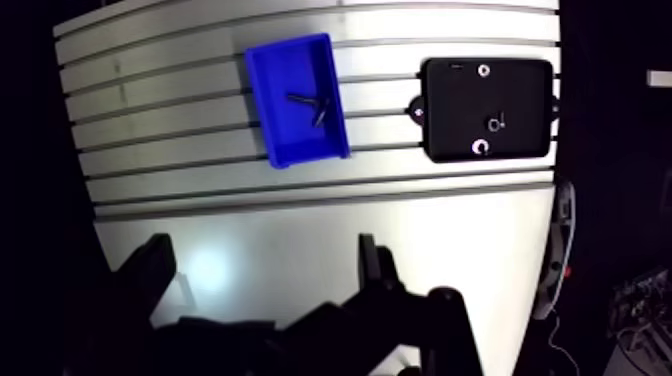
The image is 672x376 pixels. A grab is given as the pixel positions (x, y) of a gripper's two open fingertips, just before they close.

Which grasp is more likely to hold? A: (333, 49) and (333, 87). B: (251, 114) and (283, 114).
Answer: B

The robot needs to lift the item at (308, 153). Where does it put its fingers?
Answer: [[282, 103], [346, 91]]

